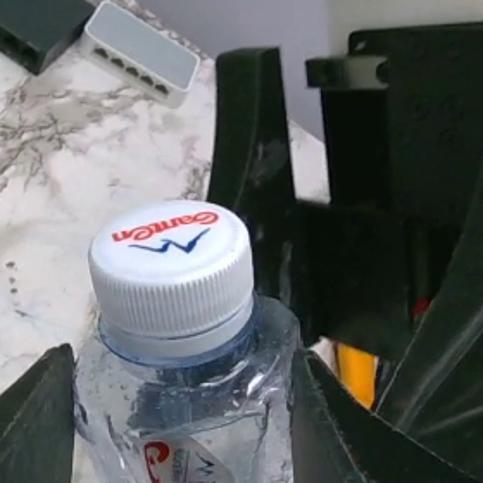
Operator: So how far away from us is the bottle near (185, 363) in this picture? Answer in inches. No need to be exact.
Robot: 5in
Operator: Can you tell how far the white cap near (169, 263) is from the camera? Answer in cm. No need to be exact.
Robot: 12cm
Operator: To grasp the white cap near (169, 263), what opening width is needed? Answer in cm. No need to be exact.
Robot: 3cm
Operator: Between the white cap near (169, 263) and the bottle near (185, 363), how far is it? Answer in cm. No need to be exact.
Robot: 2cm
